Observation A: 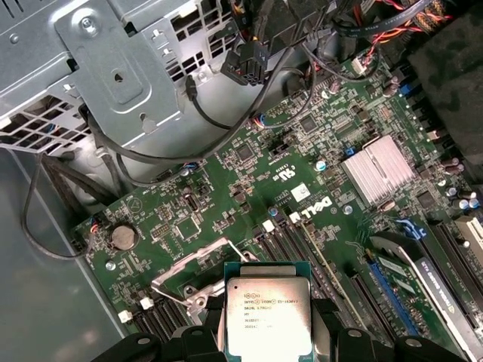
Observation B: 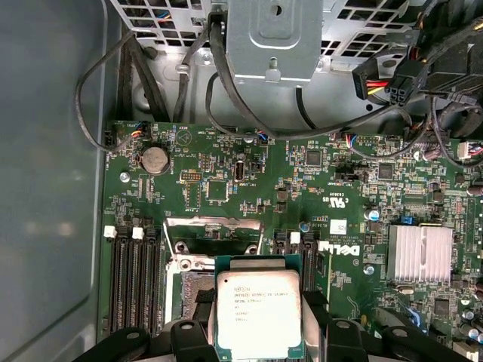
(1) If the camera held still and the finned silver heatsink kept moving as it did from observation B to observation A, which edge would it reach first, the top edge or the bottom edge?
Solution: the top edge
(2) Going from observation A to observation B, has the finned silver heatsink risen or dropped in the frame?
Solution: dropped
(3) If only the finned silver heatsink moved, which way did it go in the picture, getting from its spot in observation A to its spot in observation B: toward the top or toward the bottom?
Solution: toward the bottom
